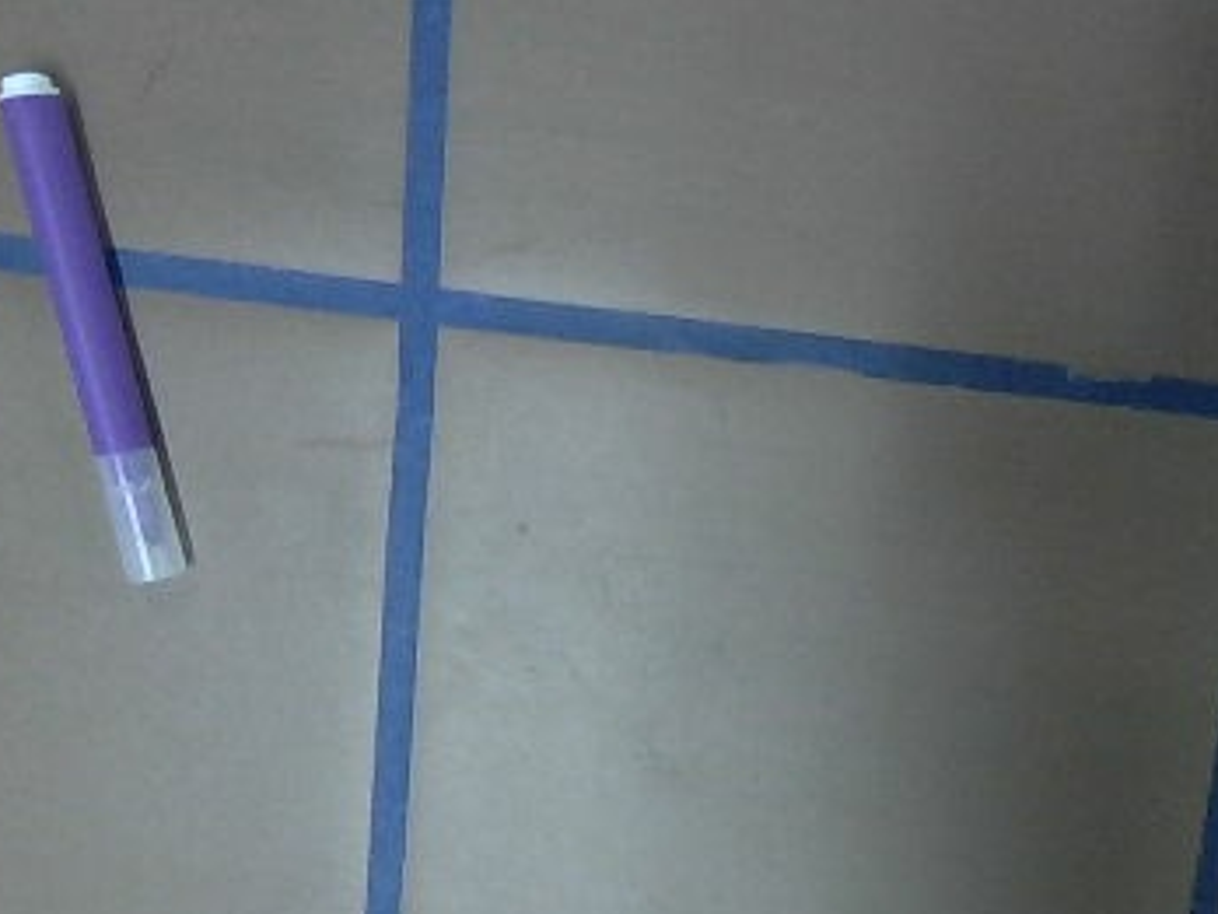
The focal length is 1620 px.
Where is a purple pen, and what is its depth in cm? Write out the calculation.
Location: (54, 183)
Endpoints: (25, 74), (161, 578)
Span in the image = √((161 − 25)² + (578 − 74)²) = 522 px
True span ≈ 13.3 cm
Depth = focal length × true span ÷ span in the image = 1620 × 13.3 ÷ 522 = 41.3 cm
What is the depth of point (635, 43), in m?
0.425
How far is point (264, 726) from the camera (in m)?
0.462
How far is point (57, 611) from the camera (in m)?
0.452
